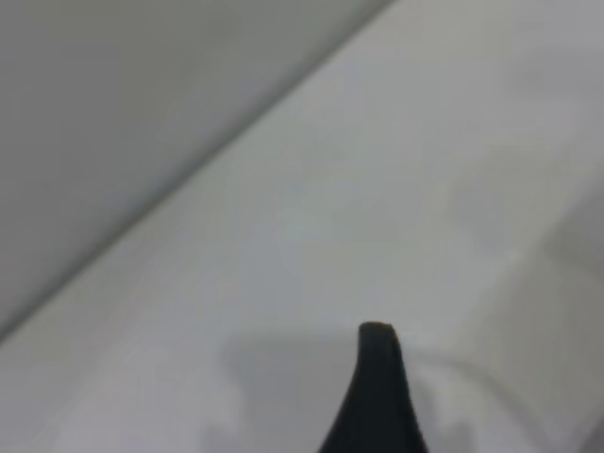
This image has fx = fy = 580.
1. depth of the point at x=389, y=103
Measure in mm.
403 millimetres
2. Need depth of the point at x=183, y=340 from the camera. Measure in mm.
374 millimetres
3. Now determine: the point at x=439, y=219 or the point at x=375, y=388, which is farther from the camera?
the point at x=439, y=219
